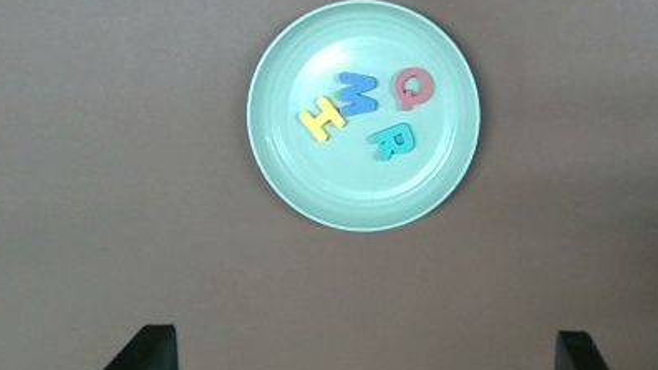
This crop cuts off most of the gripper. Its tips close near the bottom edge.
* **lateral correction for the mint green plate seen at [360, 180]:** left
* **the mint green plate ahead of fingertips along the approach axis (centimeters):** 41
